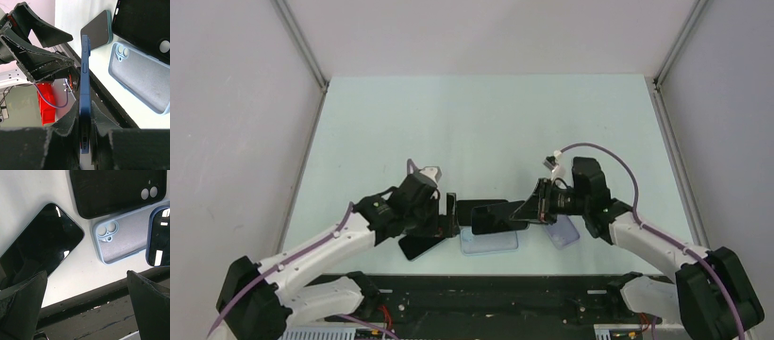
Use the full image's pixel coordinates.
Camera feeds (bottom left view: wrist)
**Question:** delta depth the case at x=125, y=239 vs pixel x=39, y=282?
**Answer:** 4.5 inches farther.

**Question:** Is it the case that pixel x=146, y=234 lies farther from the camera than pixel x=6, y=296? (Y/N)
**Answer:** Y

**Question:** Pixel x=79, y=287 and pixel x=65, y=190: which one is nearer to the camera?
**Answer:** I'd say pixel x=65, y=190.

**Question:** How far away does pixel x=82, y=222 sit from the point where this was shot?
**Answer:** Its depth is about 8.3 inches.

**Question:** Find the distance between pixel x=38, y=199 and the camera.
**Answer:** 7.3 inches from the camera.

**Question:** How far is pixel x=39, y=282 to pixel x=82, y=222?
**Answer:** It's about 4.7 inches.

